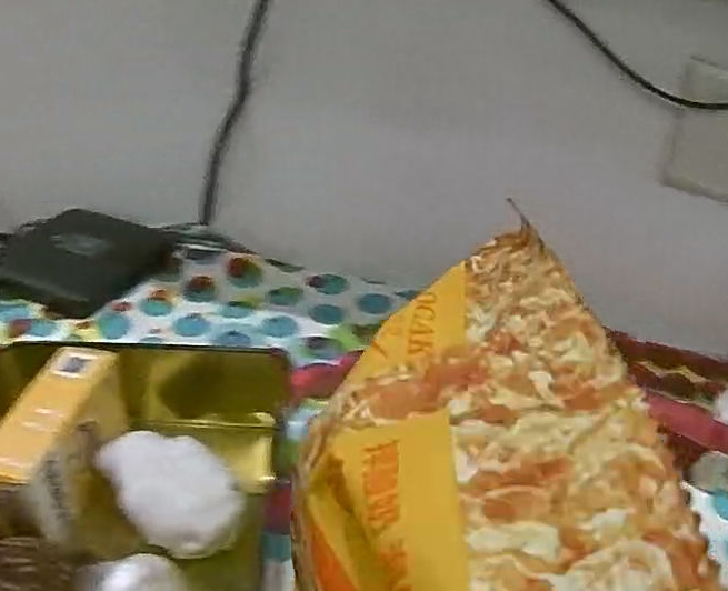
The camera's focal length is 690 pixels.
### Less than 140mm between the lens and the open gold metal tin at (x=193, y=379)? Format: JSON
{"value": false}

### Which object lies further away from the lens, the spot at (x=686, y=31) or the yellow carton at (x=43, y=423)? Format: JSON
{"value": "spot at (x=686, y=31)"}

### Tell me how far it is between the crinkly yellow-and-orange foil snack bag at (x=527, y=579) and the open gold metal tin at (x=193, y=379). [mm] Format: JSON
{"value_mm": 278}

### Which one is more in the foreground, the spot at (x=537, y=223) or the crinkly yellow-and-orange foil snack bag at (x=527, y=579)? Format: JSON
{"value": "crinkly yellow-and-orange foil snack bag at (x=527, y=579)"}

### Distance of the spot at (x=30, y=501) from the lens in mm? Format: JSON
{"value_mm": 239}

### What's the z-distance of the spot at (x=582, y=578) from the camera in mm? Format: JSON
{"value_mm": 64}

